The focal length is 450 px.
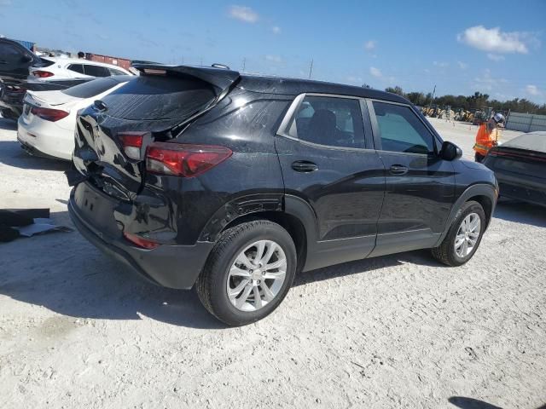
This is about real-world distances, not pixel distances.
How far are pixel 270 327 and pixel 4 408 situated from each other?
1.73m

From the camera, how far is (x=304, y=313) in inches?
142

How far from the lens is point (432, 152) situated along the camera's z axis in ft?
14.5

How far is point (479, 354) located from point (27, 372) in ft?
10.0

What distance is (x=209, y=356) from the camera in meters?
2.93

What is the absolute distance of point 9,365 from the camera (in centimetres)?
262

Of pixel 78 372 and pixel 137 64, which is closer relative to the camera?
pixel 78 372

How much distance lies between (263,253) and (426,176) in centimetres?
196

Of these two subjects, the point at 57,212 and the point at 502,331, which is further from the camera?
the point at 57,212

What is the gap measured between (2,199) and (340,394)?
4.67m

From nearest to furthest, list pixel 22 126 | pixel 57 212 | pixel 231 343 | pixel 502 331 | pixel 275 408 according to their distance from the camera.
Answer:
pixel 275 408 < pixel 231 343 < pixel 502 331 < pixel 57 212 < pixel 22 126

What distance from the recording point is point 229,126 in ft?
9.82

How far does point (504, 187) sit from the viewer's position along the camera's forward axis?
8.38m

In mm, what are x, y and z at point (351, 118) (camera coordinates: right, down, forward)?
(667, -732, 3811)

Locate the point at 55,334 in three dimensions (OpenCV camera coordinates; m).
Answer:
(-1.42, 0.85, 2.96)

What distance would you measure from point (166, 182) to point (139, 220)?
325mm

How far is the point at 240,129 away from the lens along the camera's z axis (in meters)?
3.03

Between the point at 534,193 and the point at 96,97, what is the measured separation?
7.64 metres

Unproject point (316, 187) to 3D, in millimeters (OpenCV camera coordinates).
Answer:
(320, -130, 3344)

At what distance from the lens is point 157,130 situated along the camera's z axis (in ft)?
9.36

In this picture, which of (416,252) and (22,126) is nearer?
(416,252)

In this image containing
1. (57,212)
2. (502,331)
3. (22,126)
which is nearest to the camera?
(502,331)

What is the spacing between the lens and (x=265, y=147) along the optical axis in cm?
311
